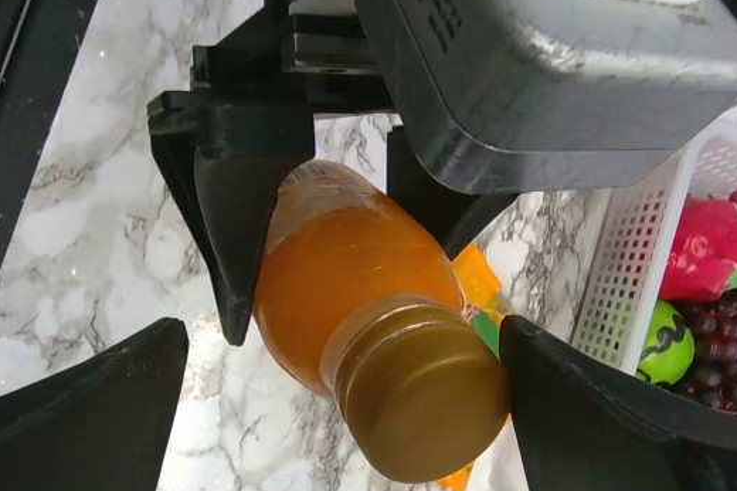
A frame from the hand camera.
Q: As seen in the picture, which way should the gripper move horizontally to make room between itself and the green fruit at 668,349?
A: left
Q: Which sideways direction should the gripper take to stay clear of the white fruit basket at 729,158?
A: left
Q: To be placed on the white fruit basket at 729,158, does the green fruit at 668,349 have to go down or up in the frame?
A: up
